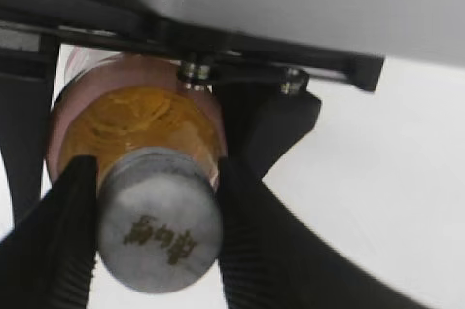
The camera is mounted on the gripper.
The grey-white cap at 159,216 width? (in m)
0.026 metres
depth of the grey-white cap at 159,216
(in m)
0.101 metres
